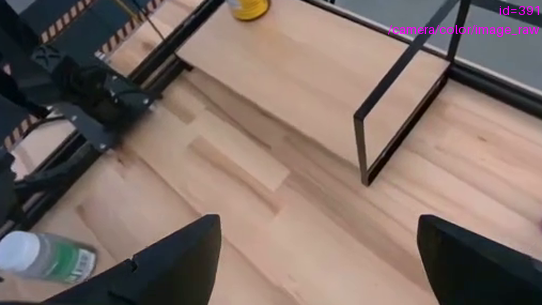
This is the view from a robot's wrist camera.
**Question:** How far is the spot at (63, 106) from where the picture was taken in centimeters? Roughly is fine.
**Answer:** 70 cm.

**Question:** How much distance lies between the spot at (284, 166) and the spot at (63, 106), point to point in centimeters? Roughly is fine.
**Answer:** 47 cm.

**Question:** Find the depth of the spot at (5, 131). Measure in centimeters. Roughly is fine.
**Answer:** 214 cm.

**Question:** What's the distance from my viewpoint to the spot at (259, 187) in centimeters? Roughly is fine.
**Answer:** 52 cm.

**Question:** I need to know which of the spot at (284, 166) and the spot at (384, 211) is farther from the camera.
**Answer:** The spot at (284, 166).

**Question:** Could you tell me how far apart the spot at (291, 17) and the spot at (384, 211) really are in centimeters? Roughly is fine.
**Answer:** 35 cm.

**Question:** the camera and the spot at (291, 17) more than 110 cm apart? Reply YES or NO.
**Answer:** NO.

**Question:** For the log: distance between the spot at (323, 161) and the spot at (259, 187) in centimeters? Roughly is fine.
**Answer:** 10 cm.

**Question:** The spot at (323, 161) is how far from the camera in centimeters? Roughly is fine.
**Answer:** 51 cm.

